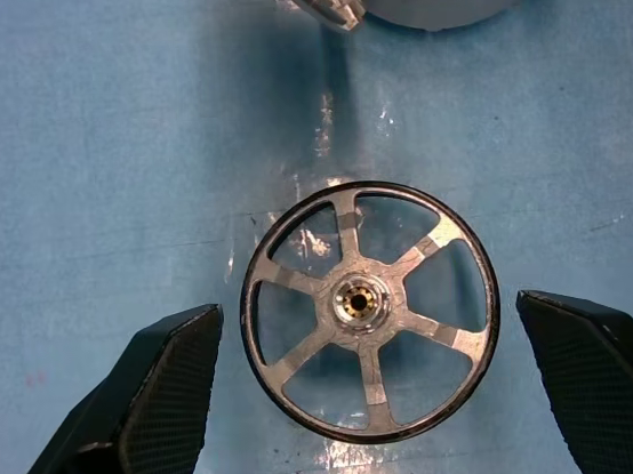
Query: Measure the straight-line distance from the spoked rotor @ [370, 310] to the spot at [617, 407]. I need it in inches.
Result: 2.9 inches
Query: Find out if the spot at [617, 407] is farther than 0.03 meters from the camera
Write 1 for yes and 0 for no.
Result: 1
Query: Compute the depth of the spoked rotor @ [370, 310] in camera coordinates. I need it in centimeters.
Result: 13.4 centimeters
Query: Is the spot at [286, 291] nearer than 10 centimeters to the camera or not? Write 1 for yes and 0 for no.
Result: 0
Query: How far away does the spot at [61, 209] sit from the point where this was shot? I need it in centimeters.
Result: 17.1 centimeters
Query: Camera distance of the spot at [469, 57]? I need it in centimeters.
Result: 16.7 centimeters
